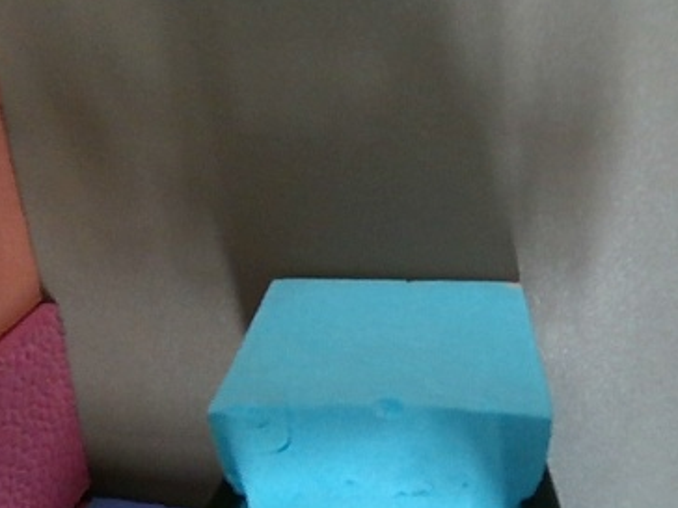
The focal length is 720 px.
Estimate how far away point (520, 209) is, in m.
0.173
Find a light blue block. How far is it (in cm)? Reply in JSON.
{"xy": [380, 414], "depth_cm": 12.8}
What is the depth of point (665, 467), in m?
0.200
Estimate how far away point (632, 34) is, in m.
0.157
